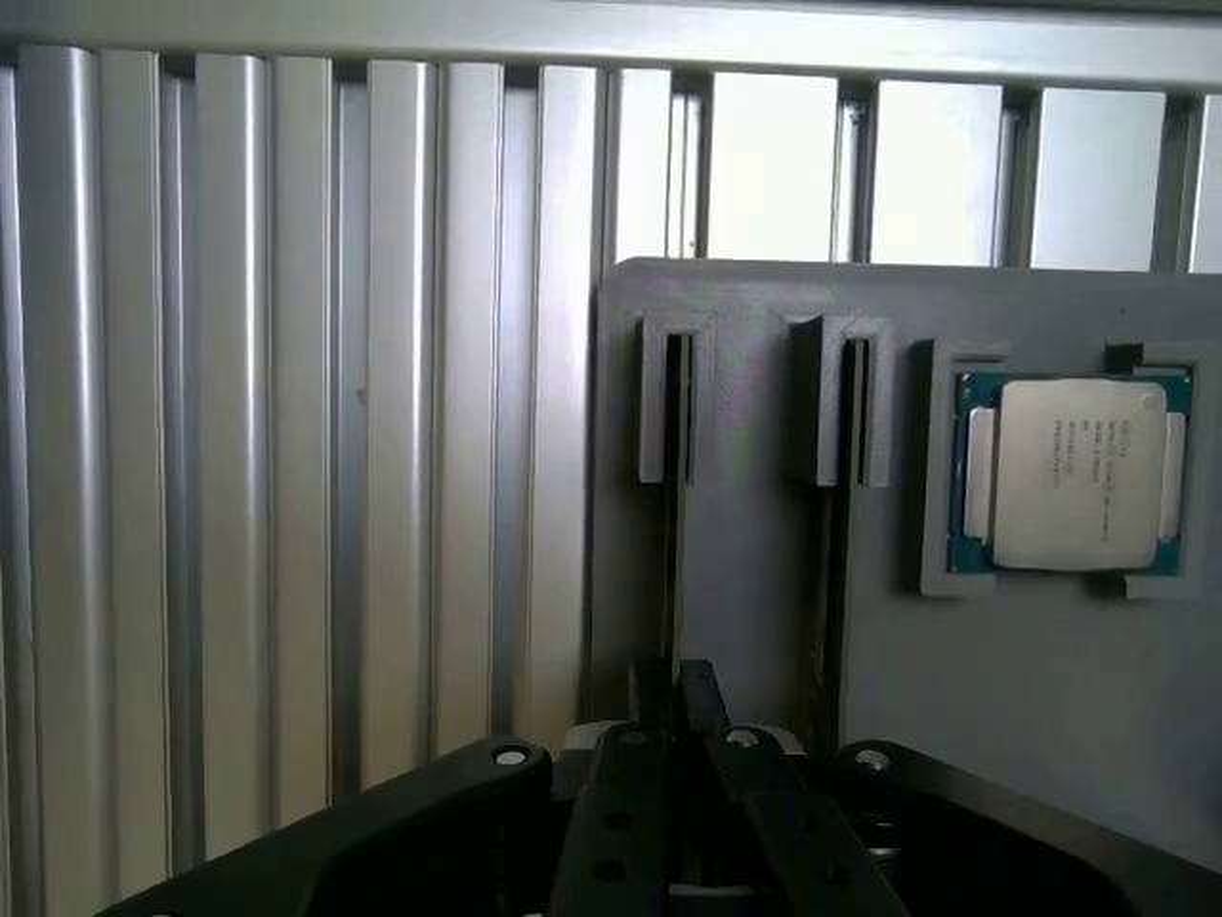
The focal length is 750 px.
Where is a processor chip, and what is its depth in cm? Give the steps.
Location: (1079, 440)
Edges: (1074, 569), (1085, 378)
Size in pixels = √((1085 − 1074)² + (569 − 378)²) = 191 px
Real size ≈ 4.2 cm
Distance = focal length × real size / size in pixels = 750 × 4.2 / 191 = 16.5 cm
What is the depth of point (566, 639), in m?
0.184
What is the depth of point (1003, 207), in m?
0.181
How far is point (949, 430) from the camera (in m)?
0.165
